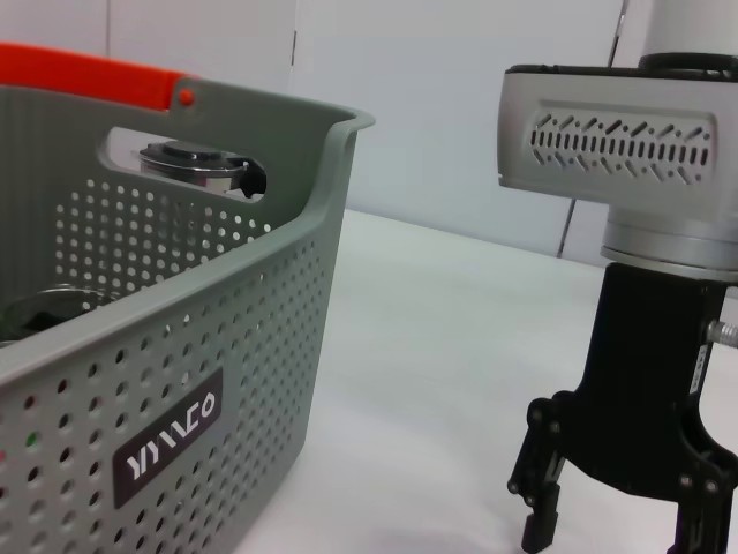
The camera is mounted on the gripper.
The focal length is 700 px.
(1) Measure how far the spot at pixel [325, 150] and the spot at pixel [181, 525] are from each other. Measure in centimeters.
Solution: 15.6
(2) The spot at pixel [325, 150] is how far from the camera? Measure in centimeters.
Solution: 29.5
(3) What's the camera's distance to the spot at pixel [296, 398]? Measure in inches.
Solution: 13.7
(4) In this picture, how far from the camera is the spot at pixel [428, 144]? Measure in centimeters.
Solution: 87.6
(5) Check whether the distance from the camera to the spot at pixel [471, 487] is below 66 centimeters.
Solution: Yes
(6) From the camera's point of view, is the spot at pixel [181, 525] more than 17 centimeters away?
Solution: Yes
